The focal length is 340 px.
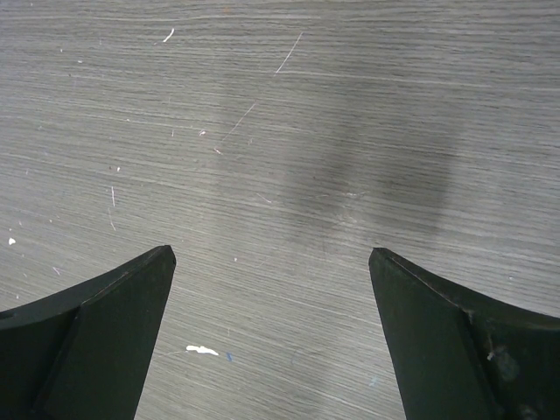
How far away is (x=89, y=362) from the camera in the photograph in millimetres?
85

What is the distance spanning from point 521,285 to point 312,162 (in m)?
0.143

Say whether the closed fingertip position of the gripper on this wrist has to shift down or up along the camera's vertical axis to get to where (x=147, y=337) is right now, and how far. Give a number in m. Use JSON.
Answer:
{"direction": "down", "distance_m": 0.026}

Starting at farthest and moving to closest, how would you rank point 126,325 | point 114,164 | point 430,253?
1. point 114,164
2. point 430,253
3. point 126,325

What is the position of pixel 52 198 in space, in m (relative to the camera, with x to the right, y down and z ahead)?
(-0.207, -0.015, 0.318)

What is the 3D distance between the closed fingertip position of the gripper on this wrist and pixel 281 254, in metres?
0.098

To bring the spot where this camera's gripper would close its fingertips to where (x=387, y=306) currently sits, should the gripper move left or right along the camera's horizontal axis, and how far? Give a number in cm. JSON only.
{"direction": "right", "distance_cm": 4.4}

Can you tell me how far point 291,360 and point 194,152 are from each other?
0.172 metres

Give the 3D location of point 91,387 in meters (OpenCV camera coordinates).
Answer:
(-0.046, 0.044, 0.086)

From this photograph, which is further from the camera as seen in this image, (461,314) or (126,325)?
(126,325)

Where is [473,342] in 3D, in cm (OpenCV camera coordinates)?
(4.2, 2.7, 7.2)

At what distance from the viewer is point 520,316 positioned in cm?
7.4

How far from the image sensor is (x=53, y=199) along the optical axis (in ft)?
1.041

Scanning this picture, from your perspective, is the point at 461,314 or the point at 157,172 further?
the point at 157,172

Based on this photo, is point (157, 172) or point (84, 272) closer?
point (157, 172)

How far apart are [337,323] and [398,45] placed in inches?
7.13

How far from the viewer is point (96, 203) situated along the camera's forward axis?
30.0 cm

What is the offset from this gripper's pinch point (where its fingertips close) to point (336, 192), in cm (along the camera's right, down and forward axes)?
(4.2, -3.1, 7.5)

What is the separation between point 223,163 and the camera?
249mm

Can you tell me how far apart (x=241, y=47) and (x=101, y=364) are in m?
0.205

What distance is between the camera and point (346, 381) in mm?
248

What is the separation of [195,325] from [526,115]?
269 millimetres

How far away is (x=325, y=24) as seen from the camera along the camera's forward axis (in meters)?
0.206

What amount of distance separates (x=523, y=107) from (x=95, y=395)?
0.225m

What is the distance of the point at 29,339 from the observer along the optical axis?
6.5cm

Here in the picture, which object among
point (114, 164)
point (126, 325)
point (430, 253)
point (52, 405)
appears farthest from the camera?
point (114, 164)

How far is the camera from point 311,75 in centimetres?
21.5
